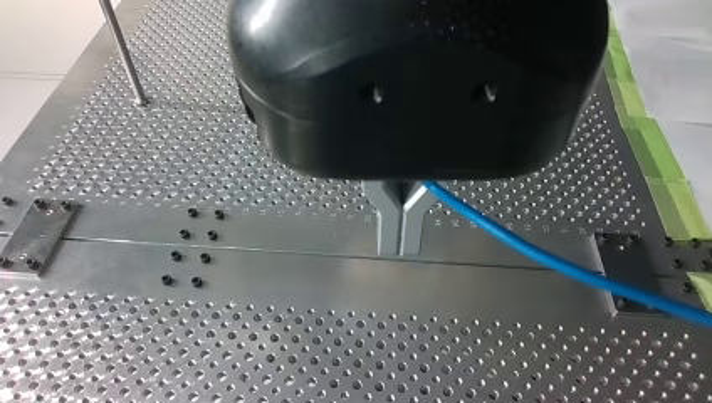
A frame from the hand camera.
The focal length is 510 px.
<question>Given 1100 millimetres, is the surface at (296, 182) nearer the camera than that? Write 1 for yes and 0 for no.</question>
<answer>1</answer>
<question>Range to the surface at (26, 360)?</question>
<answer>The depth of the surface at (26, 360) is 460 millimetres.</answer>
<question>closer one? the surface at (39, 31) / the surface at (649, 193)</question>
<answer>From the camera's viewpoint, the closer of the surface at (39, 31) and the surface at (649, 193) is the surface at (649, 193).</answer>
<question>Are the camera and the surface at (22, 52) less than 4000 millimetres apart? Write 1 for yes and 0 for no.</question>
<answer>1</answer>
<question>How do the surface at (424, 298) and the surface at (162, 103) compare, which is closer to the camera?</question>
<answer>Measured from the camera, the closer of the surface at (424, 298) and the surface at (162, 103) is the surface at (424, 298).</answer>
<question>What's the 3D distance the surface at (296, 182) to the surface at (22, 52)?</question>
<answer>The Euclidean distance from the surface at (296, 182) to the surface at (22, 52) measures 1664 millimetres.</answer>
